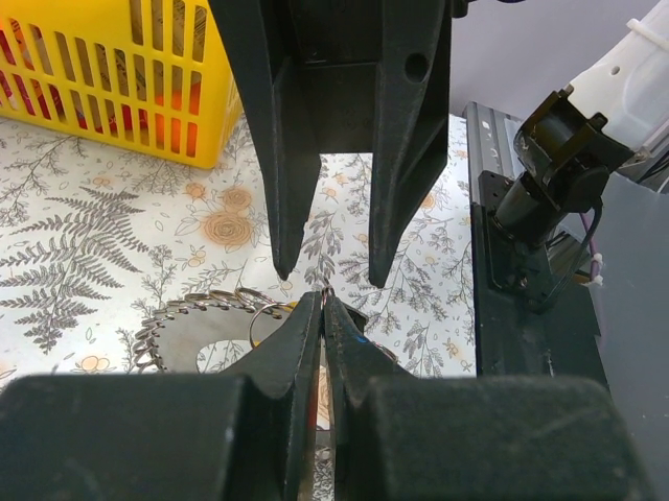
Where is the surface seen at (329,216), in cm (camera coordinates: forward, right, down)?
(40.8, 0.3, -3.7)

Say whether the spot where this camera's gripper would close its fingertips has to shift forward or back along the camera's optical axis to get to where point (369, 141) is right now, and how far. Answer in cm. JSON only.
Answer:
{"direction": "forward", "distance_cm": 5.3}

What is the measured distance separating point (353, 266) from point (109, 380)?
34.1cm

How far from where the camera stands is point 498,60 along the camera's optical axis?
609mm

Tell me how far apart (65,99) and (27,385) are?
400 millimetres

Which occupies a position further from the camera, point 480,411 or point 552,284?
point 552,284

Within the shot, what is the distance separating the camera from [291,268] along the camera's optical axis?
17.3cm

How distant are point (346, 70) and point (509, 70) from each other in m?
0.56

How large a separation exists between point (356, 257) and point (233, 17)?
0.851 feet

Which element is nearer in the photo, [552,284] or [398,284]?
[398,284]

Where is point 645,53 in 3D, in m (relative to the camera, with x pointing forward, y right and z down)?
(0.302, 0.238, -0.149)

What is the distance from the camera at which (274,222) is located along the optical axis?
16.4cm

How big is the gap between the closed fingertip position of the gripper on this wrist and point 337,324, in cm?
4.0

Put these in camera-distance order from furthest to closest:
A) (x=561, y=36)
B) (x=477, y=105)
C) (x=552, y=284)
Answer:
(x=477, y=105), (x=561, y=36), (x=552, y=284)

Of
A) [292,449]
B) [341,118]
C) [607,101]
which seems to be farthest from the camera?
[607,101]

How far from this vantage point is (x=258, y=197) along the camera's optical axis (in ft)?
1.31

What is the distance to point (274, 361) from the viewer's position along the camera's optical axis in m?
0.09

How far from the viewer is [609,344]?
0.39 m

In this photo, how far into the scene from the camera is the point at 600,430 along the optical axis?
1.22 inches

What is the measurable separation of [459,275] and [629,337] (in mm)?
181

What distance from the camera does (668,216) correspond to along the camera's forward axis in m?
0.58

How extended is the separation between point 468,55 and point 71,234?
0.58 meters

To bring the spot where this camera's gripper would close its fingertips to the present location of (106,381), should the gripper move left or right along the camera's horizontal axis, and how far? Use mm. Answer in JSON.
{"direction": "left", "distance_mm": 17}

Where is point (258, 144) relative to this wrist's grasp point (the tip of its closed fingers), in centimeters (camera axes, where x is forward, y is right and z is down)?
(1.1, -2.5, -6.1)

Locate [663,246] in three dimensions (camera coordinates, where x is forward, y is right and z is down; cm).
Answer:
(52.6, 43.7, -1.0)

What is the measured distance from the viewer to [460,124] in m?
0.61

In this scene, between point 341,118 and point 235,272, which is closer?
point 341,118
